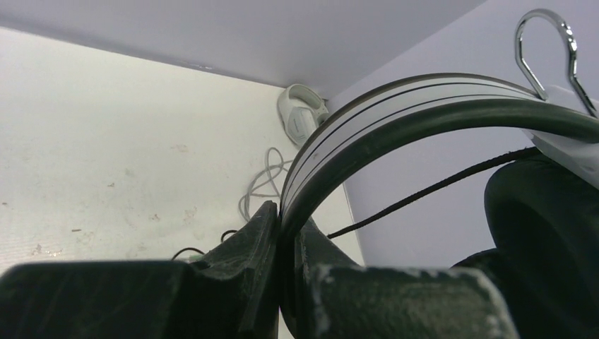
(1) Which has the lower depth value, the spot at pixel (395, 156) or the spot at pixel (475, 16)?
Solution: The spot at pixel (475, 16).
(2) How far off is the spot at pixel (82, 181) from whoever took this picture?
Solution: Roughly 51.6cm.
(3) Does the camera see the spot at pixel (321, 77) from a shorter distance than the spot at pixel (213, 218)?
Solution: Nope.
(4) The spot at pixel (321, 77) is how far from the spot at pixel (395, 156)?
Solution: Roughly 32.9cm.
(5) More than 100cm between the camera and the spot at pixel (464, 61)?
Solution: Nope.
